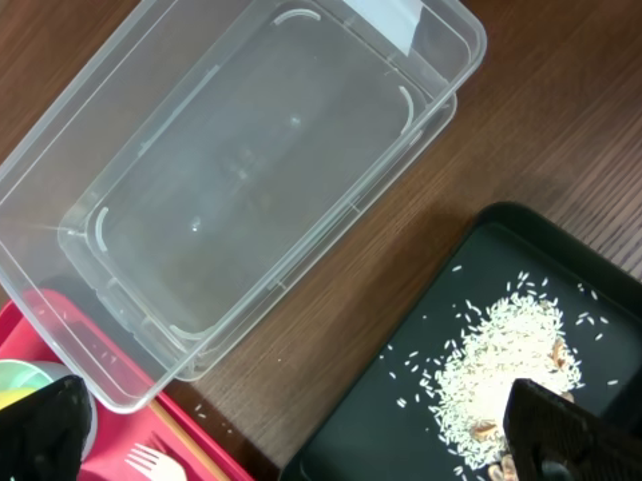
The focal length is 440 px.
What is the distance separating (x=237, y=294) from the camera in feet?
1.159

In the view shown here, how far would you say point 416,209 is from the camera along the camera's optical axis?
1.119 feet

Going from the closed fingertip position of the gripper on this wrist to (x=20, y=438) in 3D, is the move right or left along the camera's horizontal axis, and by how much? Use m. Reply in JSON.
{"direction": "left", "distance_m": 0.045}

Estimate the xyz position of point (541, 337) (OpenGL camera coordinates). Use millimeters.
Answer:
(158, -70, -321)

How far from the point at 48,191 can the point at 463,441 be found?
36.8 centimetres

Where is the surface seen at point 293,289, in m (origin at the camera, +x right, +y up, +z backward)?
(-0.023, -0.039, -0.350)

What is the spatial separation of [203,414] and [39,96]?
1.079ft

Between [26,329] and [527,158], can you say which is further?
[26,329]

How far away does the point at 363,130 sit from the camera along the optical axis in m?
0.347

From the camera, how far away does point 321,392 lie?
0.344 metres

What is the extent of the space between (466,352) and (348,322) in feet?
0.293

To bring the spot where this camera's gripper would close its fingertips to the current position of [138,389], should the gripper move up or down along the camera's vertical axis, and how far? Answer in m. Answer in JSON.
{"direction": "down", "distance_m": 0.063}

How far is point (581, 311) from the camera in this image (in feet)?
1.048

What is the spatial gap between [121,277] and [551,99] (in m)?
0.373

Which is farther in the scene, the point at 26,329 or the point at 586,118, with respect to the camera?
the point at 26,329

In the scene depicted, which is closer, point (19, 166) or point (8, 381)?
point (19, 166)

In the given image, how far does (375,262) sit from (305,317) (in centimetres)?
7.0

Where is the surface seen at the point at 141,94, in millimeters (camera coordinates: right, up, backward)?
(-141, 114, -330)

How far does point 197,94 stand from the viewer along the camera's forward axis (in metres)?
0.366

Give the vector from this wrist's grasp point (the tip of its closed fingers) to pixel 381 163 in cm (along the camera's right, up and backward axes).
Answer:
(4.2, 8.1, -17.0)

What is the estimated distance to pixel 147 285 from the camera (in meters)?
0.364

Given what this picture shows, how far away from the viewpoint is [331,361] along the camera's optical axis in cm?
34.4

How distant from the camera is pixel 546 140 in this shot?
331mm

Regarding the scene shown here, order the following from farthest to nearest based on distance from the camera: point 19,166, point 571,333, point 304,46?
point 304,46 → point 571,333 → point 19,166

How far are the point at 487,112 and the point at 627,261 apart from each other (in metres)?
0.146

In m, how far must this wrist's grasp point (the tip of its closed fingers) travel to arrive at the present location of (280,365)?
0.264

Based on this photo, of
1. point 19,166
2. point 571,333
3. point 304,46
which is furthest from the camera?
point 304,46
